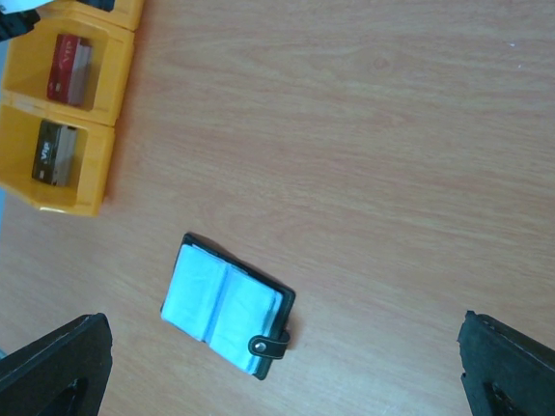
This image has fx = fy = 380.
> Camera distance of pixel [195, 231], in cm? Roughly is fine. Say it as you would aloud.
forty-five centimetres
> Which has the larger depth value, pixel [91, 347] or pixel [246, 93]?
pixel [246, 93]
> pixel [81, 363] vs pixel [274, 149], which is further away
pixel [274, 149]
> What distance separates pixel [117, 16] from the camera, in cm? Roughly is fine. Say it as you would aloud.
forty-five centimetres
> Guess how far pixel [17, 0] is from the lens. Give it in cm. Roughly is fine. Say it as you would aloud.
forty centimetres
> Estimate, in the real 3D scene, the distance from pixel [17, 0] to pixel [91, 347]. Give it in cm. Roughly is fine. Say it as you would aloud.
forty-six centimetres
